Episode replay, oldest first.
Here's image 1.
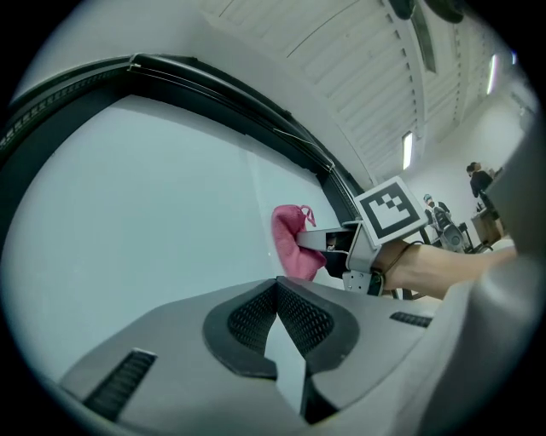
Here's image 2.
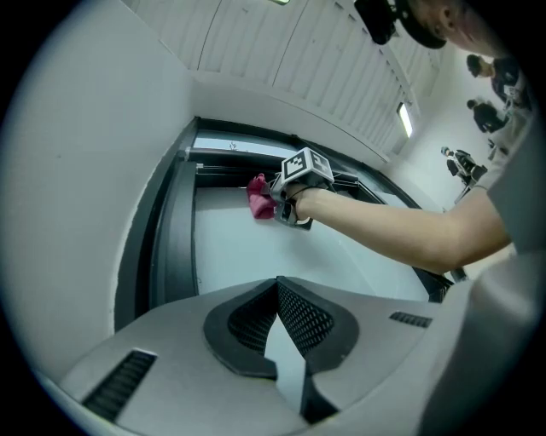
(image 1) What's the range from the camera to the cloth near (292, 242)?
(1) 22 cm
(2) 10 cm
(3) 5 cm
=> (1)
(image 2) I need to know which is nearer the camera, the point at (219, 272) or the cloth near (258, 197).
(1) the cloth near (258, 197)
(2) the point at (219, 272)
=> (2)
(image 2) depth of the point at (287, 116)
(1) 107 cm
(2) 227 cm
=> (1)
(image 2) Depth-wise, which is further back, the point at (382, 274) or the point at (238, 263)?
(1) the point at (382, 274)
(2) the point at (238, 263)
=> (1)
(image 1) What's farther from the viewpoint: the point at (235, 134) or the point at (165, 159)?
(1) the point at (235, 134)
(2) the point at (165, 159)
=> (1)
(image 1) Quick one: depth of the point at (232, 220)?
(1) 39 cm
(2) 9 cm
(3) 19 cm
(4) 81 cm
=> (3)
